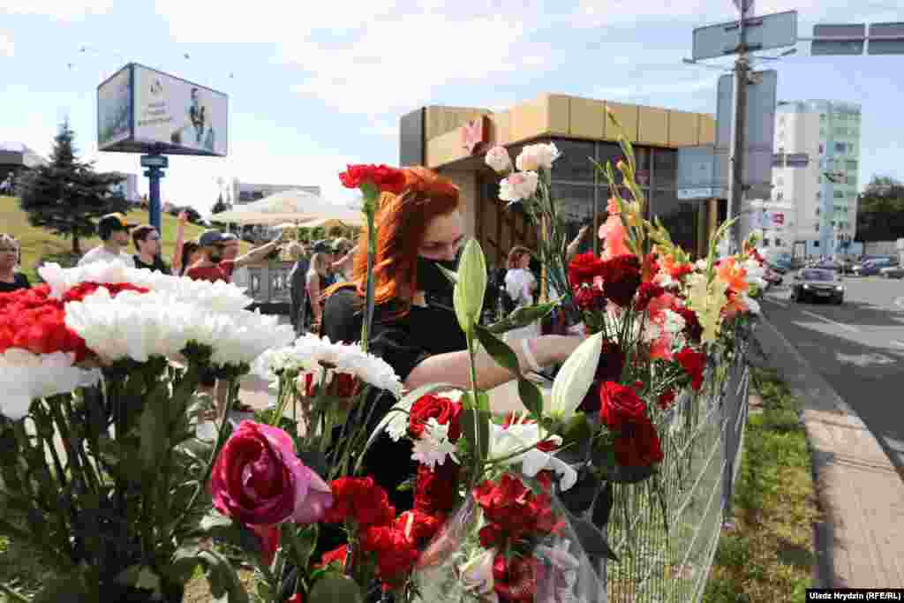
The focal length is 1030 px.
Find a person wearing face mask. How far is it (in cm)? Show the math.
Pixel: (418, 312)
Opposite edges: (410, 505), (413, 169)
Apparent span = √((413 − 410)² + (505 − 169)²) = 336 px
Real span ≈ 85.0 cm
Depth = focal length × real span ÷ apparent span = 1030 × 85.0 ÷ 336 = 260.6 cm
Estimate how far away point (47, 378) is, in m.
2.10
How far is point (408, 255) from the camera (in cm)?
260.1
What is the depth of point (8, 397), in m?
2.10
